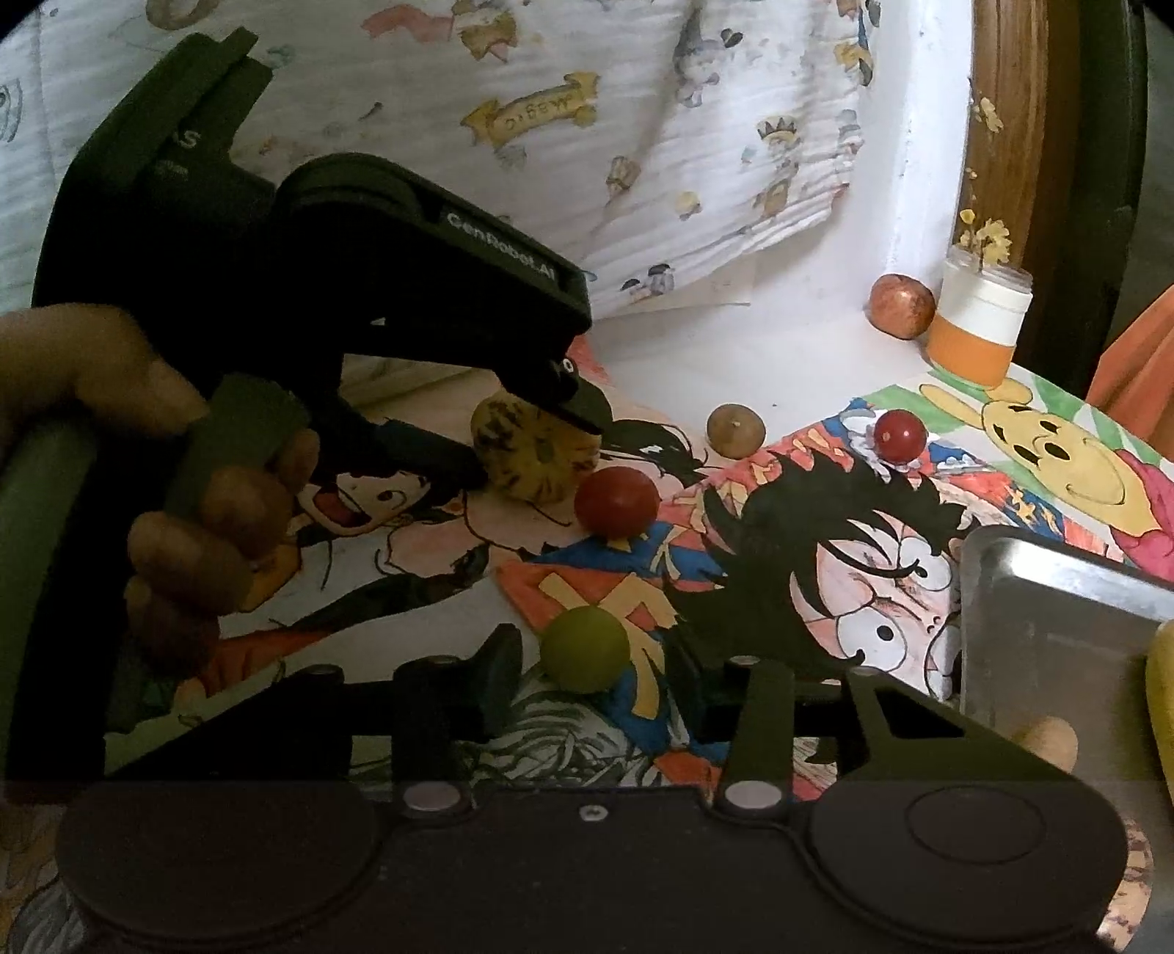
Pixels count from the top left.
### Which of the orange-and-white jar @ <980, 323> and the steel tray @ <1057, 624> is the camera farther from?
the orange-and-white jar

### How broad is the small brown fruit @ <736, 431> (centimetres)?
about 2.8 centimeters

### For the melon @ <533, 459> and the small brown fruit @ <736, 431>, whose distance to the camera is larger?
the small brown fruit

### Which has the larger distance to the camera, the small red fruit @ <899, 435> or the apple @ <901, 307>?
the apple

